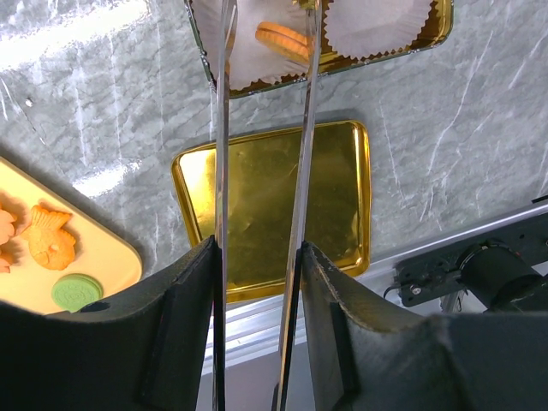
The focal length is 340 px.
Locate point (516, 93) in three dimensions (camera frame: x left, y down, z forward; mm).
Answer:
(-231, -108, 314)

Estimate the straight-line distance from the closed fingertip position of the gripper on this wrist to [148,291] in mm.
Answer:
68

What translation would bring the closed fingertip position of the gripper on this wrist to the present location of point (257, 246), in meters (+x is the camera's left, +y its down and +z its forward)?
(0.010, 0.022, 0.198)

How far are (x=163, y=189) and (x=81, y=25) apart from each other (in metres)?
0.14

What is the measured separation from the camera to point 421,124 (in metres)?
0.31

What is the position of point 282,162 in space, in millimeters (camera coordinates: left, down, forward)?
(-9, -42, 309)

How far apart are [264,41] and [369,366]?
23.5cm

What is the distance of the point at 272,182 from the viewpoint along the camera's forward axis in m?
0.32

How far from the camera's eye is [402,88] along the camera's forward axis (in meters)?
0.29

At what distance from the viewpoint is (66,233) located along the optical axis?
0.30 m

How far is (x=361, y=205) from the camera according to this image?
0.34 metres

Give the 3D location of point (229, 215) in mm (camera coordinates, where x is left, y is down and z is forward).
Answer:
(42, 7, 326)

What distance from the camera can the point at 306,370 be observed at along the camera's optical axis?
1.469 ft

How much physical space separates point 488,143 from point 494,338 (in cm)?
36.8

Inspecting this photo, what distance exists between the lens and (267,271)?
0.36 metres

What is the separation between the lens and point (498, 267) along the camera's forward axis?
13.82 inches

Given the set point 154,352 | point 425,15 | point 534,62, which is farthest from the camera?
point 534,62

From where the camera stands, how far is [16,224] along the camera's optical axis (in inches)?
11.50

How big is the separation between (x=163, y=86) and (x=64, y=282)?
214mm

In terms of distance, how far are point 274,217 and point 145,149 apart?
0.14 metres

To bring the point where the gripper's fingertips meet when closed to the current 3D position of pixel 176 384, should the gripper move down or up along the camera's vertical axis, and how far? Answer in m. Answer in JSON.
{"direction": "down", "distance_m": 0.029}

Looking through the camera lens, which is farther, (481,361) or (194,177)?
(194,177)

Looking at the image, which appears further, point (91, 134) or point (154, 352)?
point (91, 134)

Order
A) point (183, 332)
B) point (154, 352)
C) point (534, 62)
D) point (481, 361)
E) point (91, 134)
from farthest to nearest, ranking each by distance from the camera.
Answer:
point (534, 62) > point (91, 134) > point (183, 332) > point (154, 352) > point (481, 361)

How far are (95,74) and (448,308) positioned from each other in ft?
1.56

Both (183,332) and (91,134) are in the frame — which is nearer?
(183,332)

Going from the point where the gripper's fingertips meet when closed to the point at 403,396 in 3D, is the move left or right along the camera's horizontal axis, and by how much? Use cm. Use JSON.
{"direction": "right", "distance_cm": 2.3}
